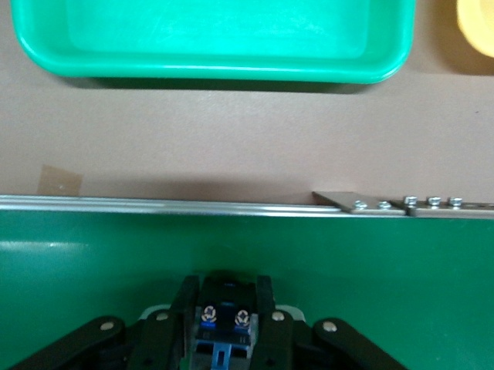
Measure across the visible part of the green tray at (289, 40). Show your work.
Physical size ≈ 24.8 cm
Edge pixels: (20, 41), (411, 41)
Apparent size = 411 - 20 = 391 px
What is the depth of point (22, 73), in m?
0.21
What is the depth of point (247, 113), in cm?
22.1
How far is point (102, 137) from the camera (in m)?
0.22
